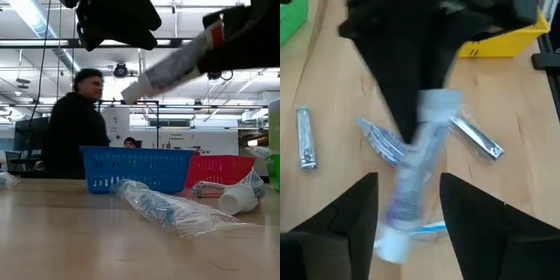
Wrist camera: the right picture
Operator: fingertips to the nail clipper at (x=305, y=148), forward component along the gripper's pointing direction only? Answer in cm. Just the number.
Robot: 14.7
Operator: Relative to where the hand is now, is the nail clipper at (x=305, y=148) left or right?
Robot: left
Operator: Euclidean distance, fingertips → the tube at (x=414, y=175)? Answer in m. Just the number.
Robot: 0.028
